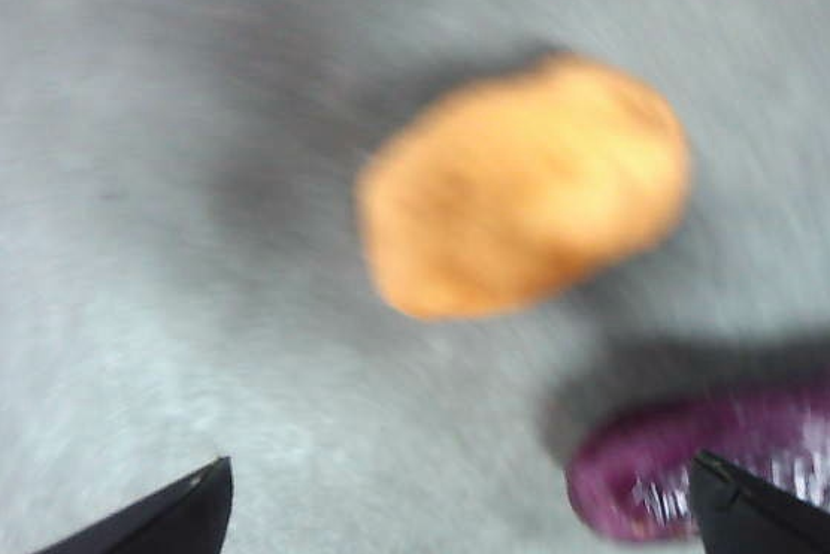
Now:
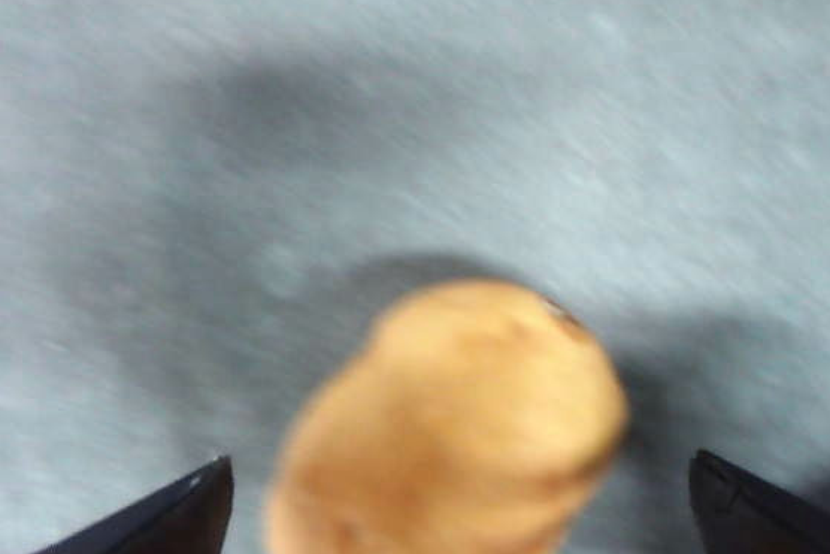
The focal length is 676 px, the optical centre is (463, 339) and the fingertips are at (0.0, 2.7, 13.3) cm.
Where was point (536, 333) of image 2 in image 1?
[641, 110]
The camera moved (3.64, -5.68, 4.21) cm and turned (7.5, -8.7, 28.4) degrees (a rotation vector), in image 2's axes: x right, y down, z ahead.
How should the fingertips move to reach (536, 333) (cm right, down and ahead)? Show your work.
In image 1: (641, 110)
Lens distortion: small
Without the rotation = (641, 110) rotated by (-7.5, 8.7, -28.4) degrees = (630, 114)
Disparity in y = 114 - 333 = -219 px
Pixels from centre = 114 - 339 = -225 px
Depth = (focal length * move down - pixels from centre * move ahead) / disparity = (676 * (-5.68) - (-225) * 4.21) / (-219) = (-3839.68 - (-947.25)) / (-219) = -2892.43 / (-219) = 13.2 cm
Right of the camera = (x - centre x) * depth / focal length = (536 - 463) * 13.2 / 676 = 1.4 cm
Down from the camera = (y - centre y) * depth / focal length = (333 - 339) * 13.2 / 676 = -0.1 cm
Offset = (right, down, depth) - fingertips = (1.4, -0.1, 13.2) - (0.0, 2.7, 13.3) = (1.4, -2.8, -0.1) cm
If I closed now, would that point be between the fingertips? no
